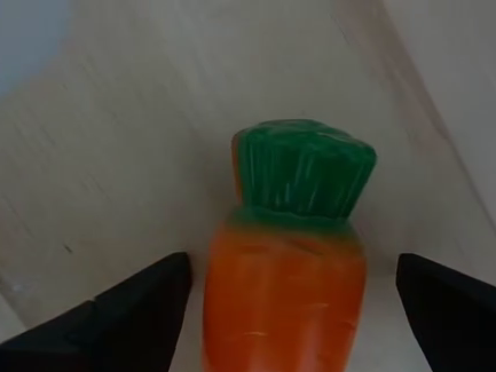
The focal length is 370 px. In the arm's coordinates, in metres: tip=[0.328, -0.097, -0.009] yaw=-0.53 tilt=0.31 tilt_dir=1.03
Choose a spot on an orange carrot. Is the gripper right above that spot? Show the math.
Orange carrot: at (288, 309)
Where the gripper would land: (295, 273)
Offset right in the image ~ -0.004 m
Offset up in the image ~ -0.001 m
Image right, in the arm's axes = (cos(yaw), sin(yaw)) = (cos(-0.53), sin(-0.53)) = (0.863, -0.506)
Image up, in the arm's axes = (-sin(yaw), cos(yaw)) = (0.506, 0.863)
Move = offset right * image right + offset up * image up = -0.004 * (0.863, -0.506) + (-0.001) * (0.506, 0.863) = (-0.004, 0.001) m
Goal = tip + move = (0.328, -0.097) + (-0.004, 0.001) = (0.324, -0.096) m
Distance to move = sqrt((-0.004)**2 + 0.001**2) = 0.004 m
Lined up (within 0.02 m)? 0.004 < 0.02, so yes
